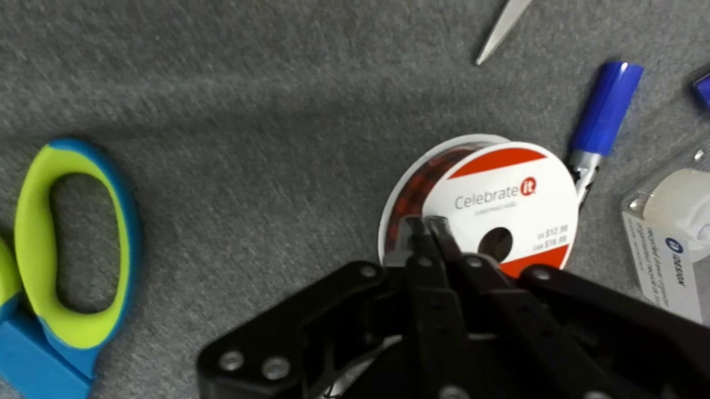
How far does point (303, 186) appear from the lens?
18.4 centimetres

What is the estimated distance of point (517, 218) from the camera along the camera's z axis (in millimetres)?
186

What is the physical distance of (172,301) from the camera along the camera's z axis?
0.183 m

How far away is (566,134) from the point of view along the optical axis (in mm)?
224

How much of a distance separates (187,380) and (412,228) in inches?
3.93

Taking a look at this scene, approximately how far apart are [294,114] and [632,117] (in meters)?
0.197

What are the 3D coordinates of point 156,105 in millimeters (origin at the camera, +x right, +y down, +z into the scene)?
(-75, -37, 154)

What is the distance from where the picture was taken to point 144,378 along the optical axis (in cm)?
19.1

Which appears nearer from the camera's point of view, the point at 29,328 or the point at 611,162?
the point at 29,328

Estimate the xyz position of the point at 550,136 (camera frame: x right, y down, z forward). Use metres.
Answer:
(0.106, -0.035, 0.221)

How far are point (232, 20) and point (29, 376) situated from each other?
0.535 ft

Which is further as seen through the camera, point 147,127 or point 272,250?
point 272,250

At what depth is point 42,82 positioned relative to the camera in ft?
0.462

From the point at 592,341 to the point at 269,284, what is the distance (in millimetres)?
136

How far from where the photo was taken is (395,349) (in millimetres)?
92

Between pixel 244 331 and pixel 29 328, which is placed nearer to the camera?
pixel 244 331

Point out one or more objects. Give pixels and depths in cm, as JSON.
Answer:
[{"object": "blue marker", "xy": [604, 108], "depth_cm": 21.1}]

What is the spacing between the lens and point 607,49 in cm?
21.4
